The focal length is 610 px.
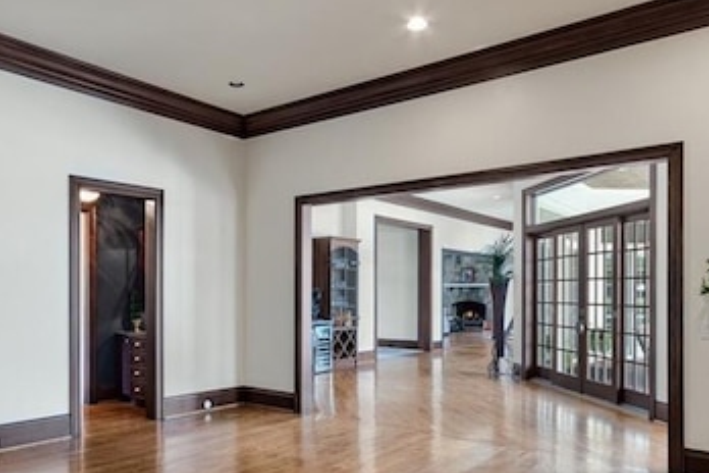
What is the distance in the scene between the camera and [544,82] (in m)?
5.23

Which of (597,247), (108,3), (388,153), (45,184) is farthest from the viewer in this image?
(597,247)

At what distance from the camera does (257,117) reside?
23.4ft

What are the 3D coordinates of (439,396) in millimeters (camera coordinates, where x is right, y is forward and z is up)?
(1040, 7658, -2018)

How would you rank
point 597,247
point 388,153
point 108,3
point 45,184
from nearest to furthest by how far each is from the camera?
point 108,3 < point 45,184 < point 388,153 < point 597,247

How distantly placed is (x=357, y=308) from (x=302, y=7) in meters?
6.80

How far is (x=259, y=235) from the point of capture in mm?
7130

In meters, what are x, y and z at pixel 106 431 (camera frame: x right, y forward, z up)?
(-2.37, 5.57, -1.86)

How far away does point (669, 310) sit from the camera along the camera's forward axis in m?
4.53

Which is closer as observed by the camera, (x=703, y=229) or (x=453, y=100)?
(x=703, y=229)

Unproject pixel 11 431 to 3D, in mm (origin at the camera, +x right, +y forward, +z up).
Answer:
(-2875, 4812, -1626)

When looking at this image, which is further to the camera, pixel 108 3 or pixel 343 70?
pixel 343 70

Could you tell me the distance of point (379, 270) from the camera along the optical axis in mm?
13582

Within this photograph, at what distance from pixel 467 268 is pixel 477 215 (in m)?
2.22

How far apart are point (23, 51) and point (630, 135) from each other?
4933mm

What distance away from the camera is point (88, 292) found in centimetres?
703

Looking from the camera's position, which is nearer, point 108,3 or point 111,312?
point 108,3

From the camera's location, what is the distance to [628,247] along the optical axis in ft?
23.6

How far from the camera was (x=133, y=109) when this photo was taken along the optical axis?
19.9 feet

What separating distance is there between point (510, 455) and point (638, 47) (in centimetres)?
328

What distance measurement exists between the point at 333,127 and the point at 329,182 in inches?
23.6

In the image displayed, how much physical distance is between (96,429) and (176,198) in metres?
2.48

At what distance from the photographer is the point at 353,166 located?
643 centimetres
